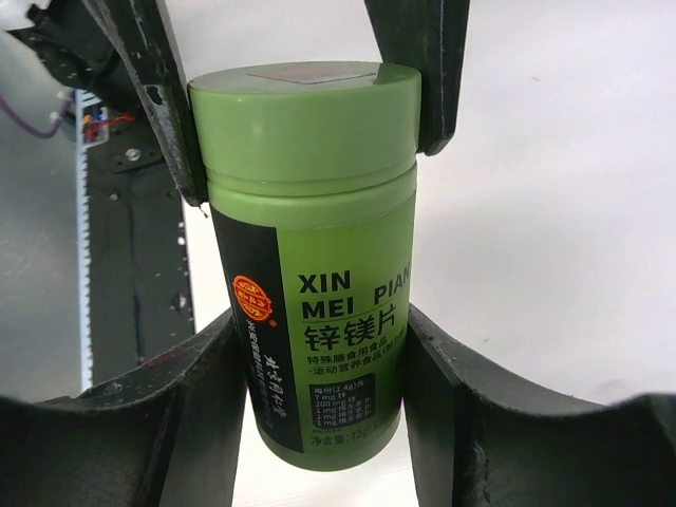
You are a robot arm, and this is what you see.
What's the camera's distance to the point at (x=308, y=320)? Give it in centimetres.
9.2 centimetres
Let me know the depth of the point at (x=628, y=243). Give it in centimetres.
35.1 centimetres
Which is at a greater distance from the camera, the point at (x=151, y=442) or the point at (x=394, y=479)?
the point at (x=394, y=479)
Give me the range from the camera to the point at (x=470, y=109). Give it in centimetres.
40.8 centimetres
